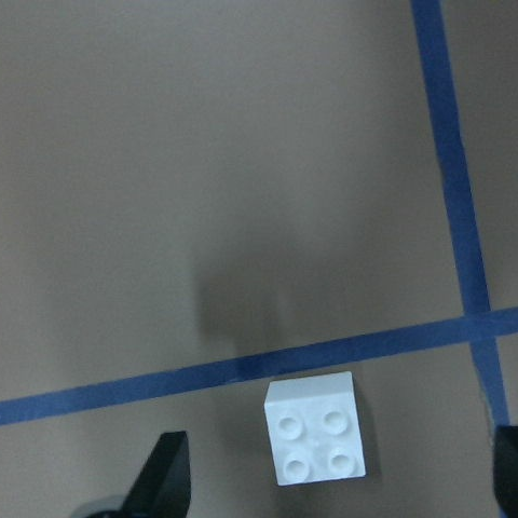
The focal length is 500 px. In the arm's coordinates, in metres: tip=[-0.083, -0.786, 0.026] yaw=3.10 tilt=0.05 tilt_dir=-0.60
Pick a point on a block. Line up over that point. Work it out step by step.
Block: pixel (311, 414)
Going straight down, the gripper lands at: (336, 426)
Offset right in the image ≈ -0.009 m
Offset up in the image ≈ 0.004 m
Image right, in the arm's axes = (cos(yaw), sin(yaw)) = (cos(3.10), sin(3.10)) = (-0.999, 0.042)
Image up, in the arm's axes = (-sin(yaw), cos(yaw)) = (-0.042, -0.999)
Move = offset right × image right + offset up × image up = -0.009 × (-0.999, 0.042) + 0.004 × (-0.042, -0.999) = (0.009, -0.004) m
Goal = tip + move = (-0.083, -0.786) + (0.009, -0.004) = (-0.074, -0.790) m
Distance to move = √(0.009² + (-0.004)²) = 0.010 m
Lined up already (within 0.02 m)? 0.010 < 0.02, so yes
